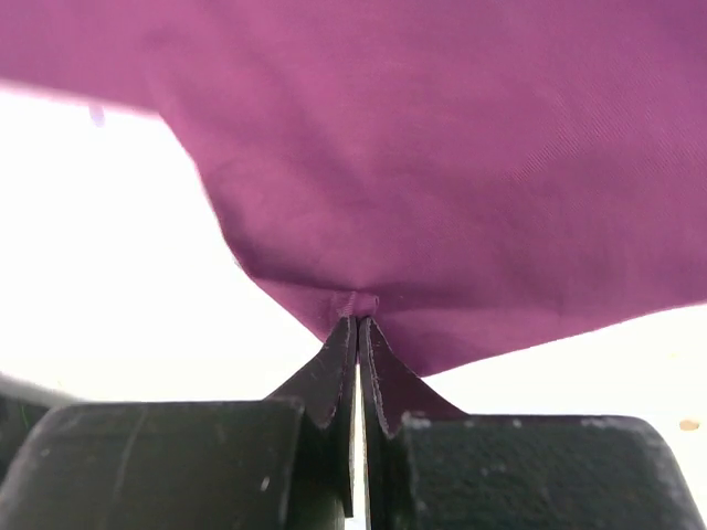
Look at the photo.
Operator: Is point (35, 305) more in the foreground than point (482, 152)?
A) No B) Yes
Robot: A) No
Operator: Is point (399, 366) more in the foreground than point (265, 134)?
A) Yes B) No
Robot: A) Yes
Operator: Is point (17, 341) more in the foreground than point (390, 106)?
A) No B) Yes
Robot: A) No
